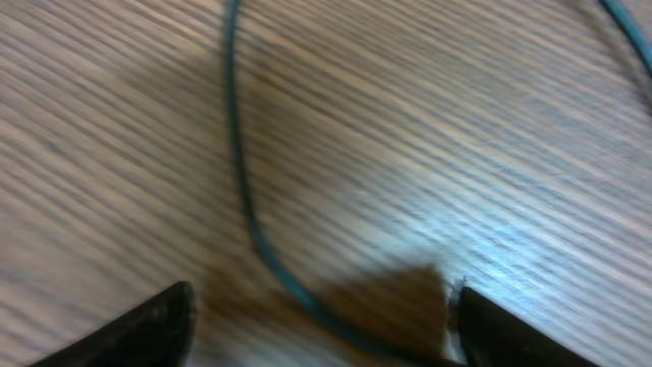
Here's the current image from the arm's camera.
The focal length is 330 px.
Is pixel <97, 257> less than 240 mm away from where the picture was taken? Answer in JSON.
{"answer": true}
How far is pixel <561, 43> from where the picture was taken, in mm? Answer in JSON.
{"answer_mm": 112}
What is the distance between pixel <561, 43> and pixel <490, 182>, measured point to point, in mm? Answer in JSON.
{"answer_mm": 55}
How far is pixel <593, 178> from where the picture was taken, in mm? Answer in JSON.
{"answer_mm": 108}
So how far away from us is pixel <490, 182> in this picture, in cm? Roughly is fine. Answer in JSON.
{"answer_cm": 11}
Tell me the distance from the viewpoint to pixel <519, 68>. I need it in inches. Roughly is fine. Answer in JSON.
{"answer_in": 4}
